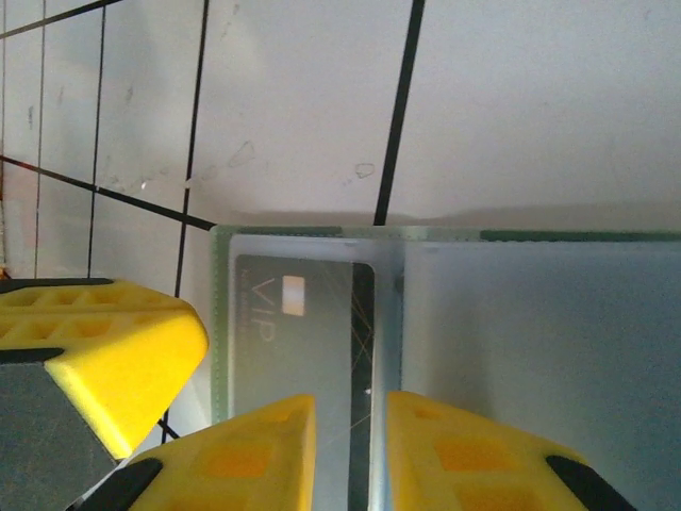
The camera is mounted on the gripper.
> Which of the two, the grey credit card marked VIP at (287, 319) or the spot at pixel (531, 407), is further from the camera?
The grey credit card marked VIP at (287, 319)
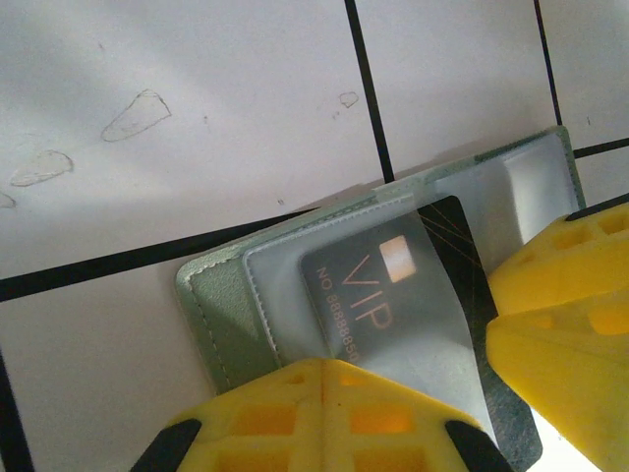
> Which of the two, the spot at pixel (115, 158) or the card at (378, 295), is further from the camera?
The card at (378, 295)
